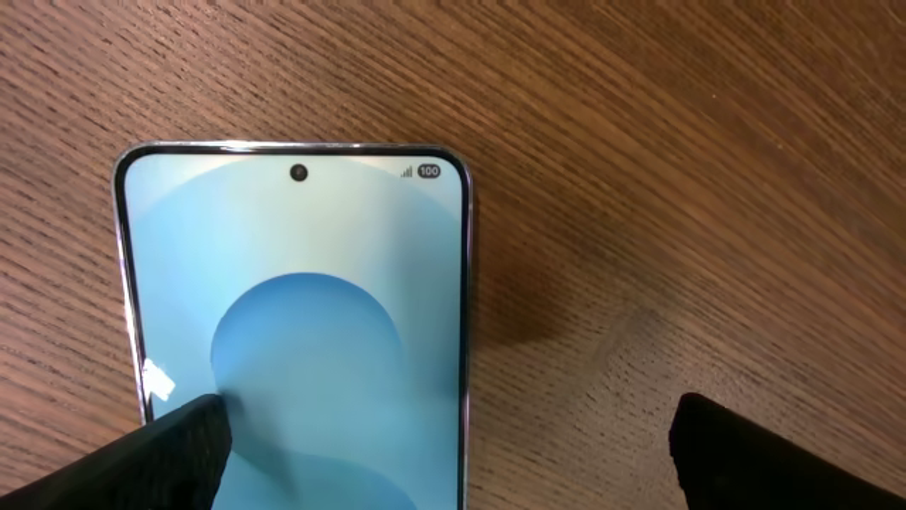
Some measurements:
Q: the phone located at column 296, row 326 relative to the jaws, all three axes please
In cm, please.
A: left by 3.2 cm, up by 1.6 cm and forward by 1.0 cm
